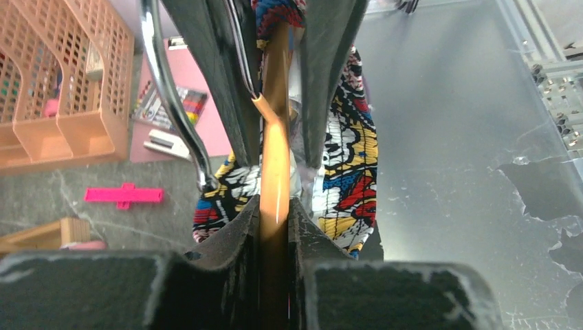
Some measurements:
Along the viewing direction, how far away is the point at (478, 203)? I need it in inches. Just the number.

20.9

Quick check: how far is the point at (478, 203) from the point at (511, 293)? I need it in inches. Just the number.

5.9

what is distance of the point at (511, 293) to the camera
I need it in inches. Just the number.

18.9

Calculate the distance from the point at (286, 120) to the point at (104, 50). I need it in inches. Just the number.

24.7

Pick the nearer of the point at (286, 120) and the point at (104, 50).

point at (286, 120)

